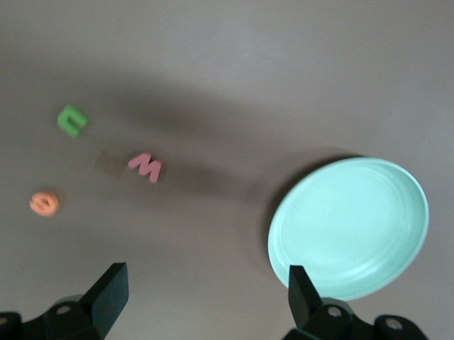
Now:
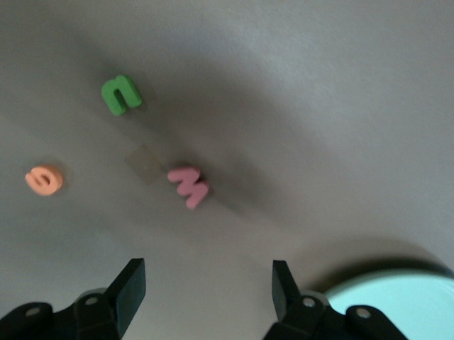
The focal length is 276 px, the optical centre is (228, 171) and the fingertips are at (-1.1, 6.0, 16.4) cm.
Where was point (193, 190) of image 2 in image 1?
[150, 168]
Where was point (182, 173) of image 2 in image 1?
[138, 159]
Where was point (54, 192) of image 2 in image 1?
[55, 210]
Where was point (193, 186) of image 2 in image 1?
[149, 165]
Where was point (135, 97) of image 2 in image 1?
[83, 118]
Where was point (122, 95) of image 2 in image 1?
[73, 121]
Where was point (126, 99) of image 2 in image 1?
[77, 122]
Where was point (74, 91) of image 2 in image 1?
[40, 129]
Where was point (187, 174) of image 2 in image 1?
[141, 158]
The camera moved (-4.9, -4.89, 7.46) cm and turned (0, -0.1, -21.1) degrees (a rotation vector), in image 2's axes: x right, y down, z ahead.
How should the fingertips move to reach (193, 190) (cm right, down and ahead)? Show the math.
Match in image 1: (150, 168)
Lens distortion: small
Corrected for the turn = (150, 168) rotated by (0, 0.1, 21.1) degrees = (157, 140)
Parallax in y = 140 - 190 = -50 px
Pixels from centre = 140 - 171 = -31 px
Depth = (focal length · move down - pixels from centre · move ahead) / parallax = (276 · (-4.89) - (-31) · 7.46) / (-50) = (-1349.64 - (-231.26)) / (-50) = -1118.38 / (-50) = 22.4 cm
Right of the camera = (x - centre x) · depth / focal length = (193 - 228) · 22.4 / 276 = -2.8 cm
Down from the camera = (y - centre y) · depth / focal length = (190 - 171) · 22.4 / 276 = 1.5 cm
Offset = (right, down, depth) - fingertips = (-2.8, 1.5, 22.4) - (-1.1, 6.0, 16.4) = (-1.7, -4.5, 6.0) cm
Between the fingers? no
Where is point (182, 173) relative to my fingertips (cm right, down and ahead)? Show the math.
Match in image 1: (138, 159)
Lens distortion: small
Corrected for the turn = (138, 159) rotated by (0, 0.1, 21.1) degrees = (149, 128)
Parallax in y = 128 - 173 = -45 px
Pixels from centre = 128 - 171 = -43 px
Depth = (focal length · move down - pixels from centre · move ahead) / parallax = (276 · (-4.89) - (-43) · 7.46) / (-45) = (-1349.64 - (-320.78)) / (-45) = -1028.86 / (-45) = 22.9 cm
Right of the camera = (x - centre x) · depth / focal length = (182 - 228) · 22.9 / 276 = -3.8 cm
Down from the camera = (y - centre y) · depth / focal length = (173 - 171) · 22.9 / 276 = 0.2 cm
Offset = (right, down, depth) - fingertips = (-3.8, 0.2, 22.9) - (-1.1, 6.0, 16.4) = (-2.7, -5.8, 6.5) cm
Between the fingers? no
